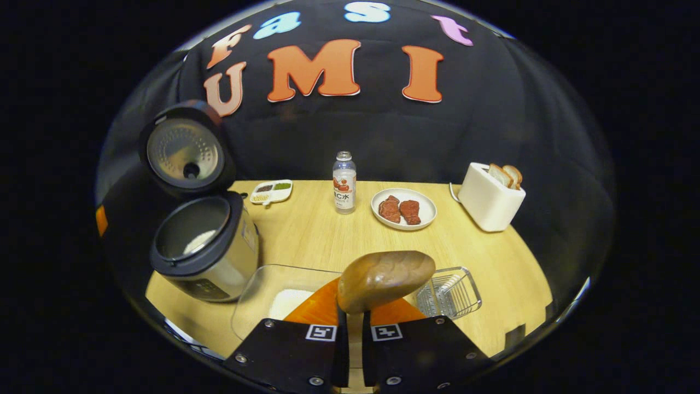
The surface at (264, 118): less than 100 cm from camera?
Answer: yes
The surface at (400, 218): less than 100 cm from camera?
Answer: yes
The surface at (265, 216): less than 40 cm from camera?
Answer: no
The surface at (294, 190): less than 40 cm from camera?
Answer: no
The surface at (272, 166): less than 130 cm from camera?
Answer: yes
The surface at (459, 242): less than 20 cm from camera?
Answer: no
